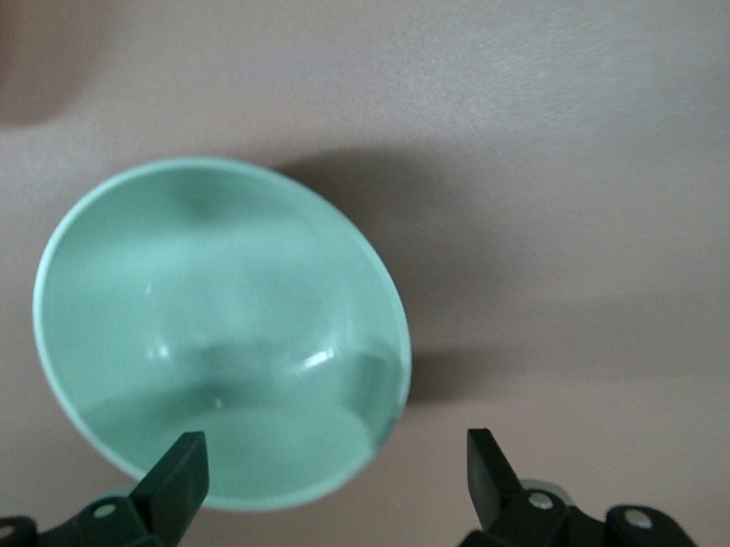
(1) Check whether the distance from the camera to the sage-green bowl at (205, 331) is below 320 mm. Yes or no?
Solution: Yes
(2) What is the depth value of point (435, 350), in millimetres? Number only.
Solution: 205
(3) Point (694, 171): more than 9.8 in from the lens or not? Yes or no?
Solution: No
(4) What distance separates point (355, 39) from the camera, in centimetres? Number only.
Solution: 16.8
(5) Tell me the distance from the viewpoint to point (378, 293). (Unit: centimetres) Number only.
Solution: 17.7
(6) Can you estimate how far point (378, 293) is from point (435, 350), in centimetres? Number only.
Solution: 4.8
